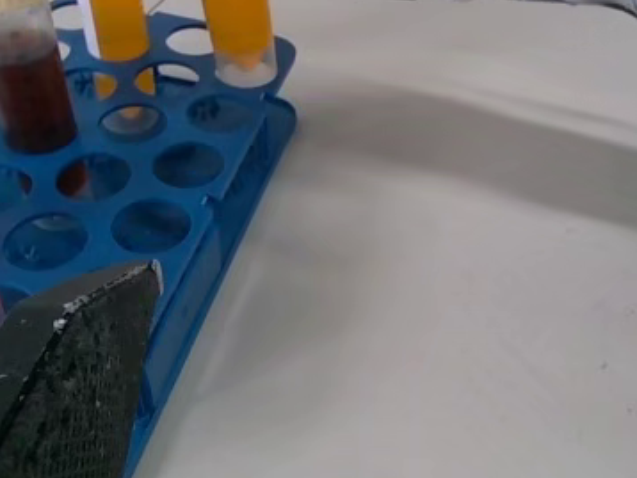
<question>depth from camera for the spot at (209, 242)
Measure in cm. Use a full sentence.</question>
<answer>The photo places the spot at (209, 242) at a depth of 26.0 centimeters.</answer>
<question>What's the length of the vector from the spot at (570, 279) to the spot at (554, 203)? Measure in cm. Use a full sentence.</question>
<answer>The estimated distance from the spot at (554, 203) to the spot at (570, 279) is 4.9 centimeters.</answer>
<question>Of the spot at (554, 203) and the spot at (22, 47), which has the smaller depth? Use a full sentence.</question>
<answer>Comparing how far the spot at (554, 203) and the spot at (22, 47) are from the camera, the nearer is the spot at (22, 47).</answer>
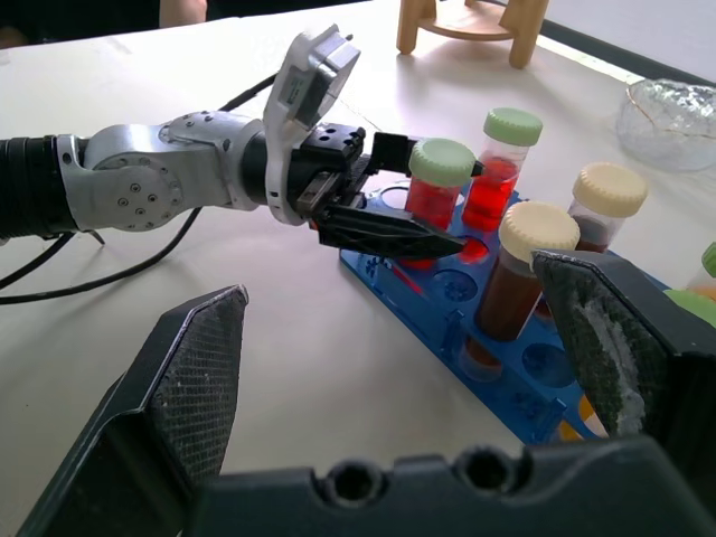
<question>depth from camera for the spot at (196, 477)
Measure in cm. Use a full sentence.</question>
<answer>The photo places the spot at (196, 477) at a depth of 6.7 centimeters.</answer>
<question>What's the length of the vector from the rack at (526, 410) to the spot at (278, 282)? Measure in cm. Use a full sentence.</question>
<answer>The estimated distance from the spot at (278, 282) to the rack at (526, 410) is 18.1 centimeters.</answer>
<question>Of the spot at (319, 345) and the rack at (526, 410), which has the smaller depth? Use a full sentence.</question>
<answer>Comparing how far the spot at (319, 345) and the rack at (526, 410) are from the camera, the nearer is the rack at (526, 410).</answer>
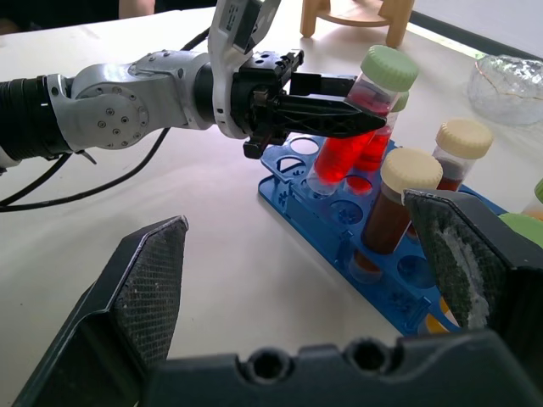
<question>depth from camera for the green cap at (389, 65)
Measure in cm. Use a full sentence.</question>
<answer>The photo places the green cap at (389, 65) at a depth of 20.4 centimeters.</answer>
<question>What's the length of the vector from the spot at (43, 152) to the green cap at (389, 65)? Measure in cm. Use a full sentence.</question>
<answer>The estimated distance from the green cap at (389, 65) to the spot at (43, 152) is 24.4 centimeters.</answer>
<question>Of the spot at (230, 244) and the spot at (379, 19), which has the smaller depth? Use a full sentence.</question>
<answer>Comparing how far the spot at (230, 244) and the spot at (379, 19) are from the camera, the nearer is the spot at (230, 244).</answer>
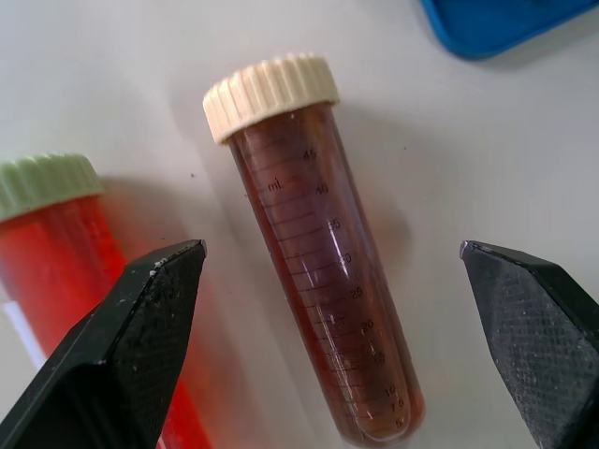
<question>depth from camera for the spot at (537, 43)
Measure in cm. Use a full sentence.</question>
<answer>The photo places the spot at (537, 43) at a depth of 11.8 centimeters.</answer>
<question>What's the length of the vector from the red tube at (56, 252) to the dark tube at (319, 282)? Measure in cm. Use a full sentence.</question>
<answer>The estimated distance from the dark tube at (319, 282) to the red tube at (56, 252) is 6.6 centimeters.</answer>
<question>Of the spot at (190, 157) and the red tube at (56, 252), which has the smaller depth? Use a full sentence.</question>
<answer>Comparing how far the spot at (190, 157) and the red tube at (56, 252) are from the camera, the nearer is the red tube at (56, 252).</answer>
